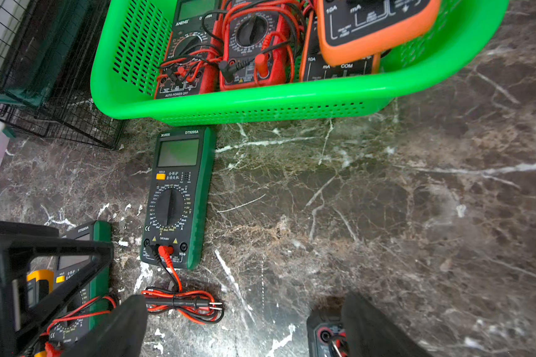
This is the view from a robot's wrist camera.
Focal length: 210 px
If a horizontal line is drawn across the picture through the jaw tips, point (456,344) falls below it.
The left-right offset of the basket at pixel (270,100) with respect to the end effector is 0.02 m right.
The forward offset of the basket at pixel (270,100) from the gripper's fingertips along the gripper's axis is 0.12 m.
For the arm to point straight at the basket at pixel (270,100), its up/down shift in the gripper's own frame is 0.07 m up.
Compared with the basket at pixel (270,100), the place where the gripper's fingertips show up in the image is lower.
